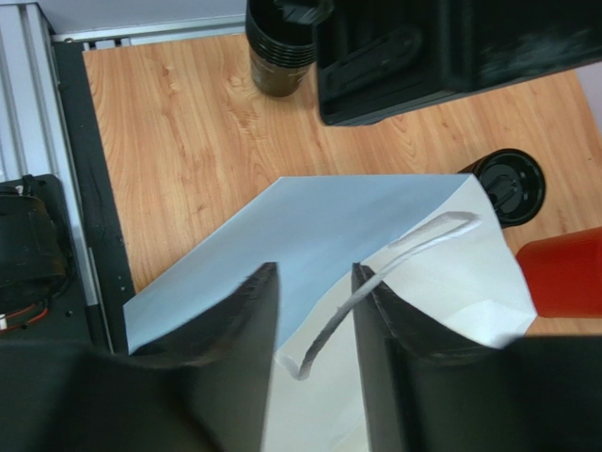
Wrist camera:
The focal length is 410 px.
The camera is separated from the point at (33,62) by 478 millimeters.
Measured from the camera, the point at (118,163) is 468 millimeters away.
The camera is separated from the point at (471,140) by 563 millimeters.
